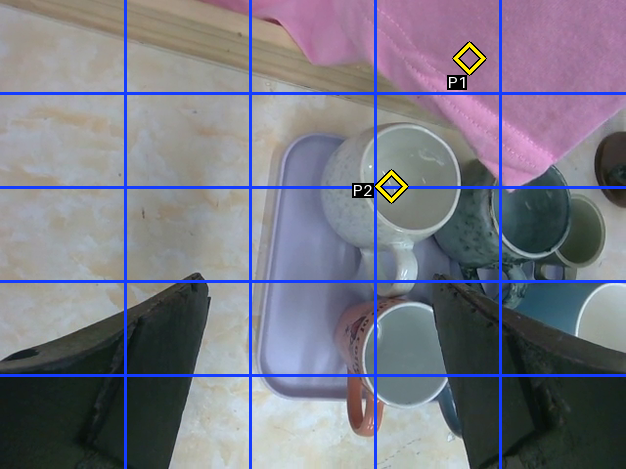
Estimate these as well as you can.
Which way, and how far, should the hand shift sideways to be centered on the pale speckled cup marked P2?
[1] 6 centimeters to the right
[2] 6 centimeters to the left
1
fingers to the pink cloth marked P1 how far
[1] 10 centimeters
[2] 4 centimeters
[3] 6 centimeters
1
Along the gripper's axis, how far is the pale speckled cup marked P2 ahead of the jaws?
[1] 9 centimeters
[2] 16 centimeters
2
